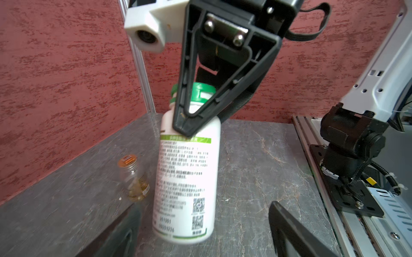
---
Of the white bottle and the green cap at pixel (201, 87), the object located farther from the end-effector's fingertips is the green cap.
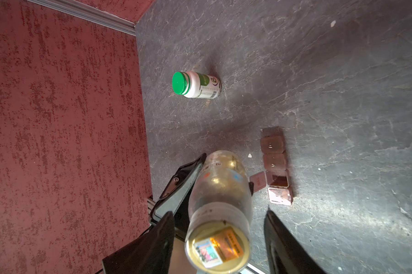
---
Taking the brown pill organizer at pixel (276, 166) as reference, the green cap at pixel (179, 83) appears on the left side in the photo.
